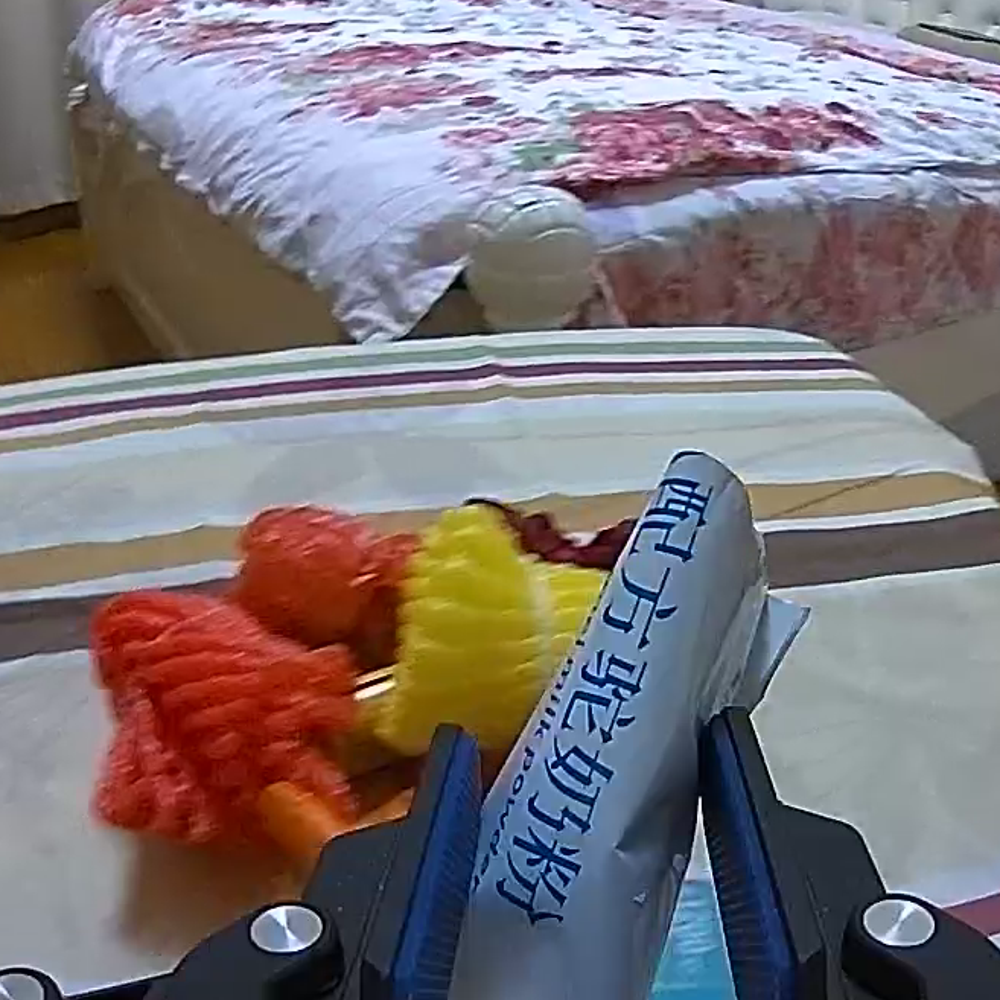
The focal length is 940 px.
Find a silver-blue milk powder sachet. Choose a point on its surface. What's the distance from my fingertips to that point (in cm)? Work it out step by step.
Where the fingertips would meet: at (586, 764), depth ≈ 13.1 cm
Silver-blue milk powder sachet: at (623, 807), depth ≈ 10.5 cm
Ahead = object depth − fingertip depth = 10.5 − 13.1 = -2.6 cm
Right of the fingertips ≈ 0.4 cm
Down from the fingertips ≈ -0.1 cm
Total distance = √(ahead² + right² + down²) = √((-2.6)² + 0.4² + (-0.1)²) = 2.6 cm
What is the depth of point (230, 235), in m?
0.93
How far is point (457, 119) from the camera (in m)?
0.79
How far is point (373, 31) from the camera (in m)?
1.42
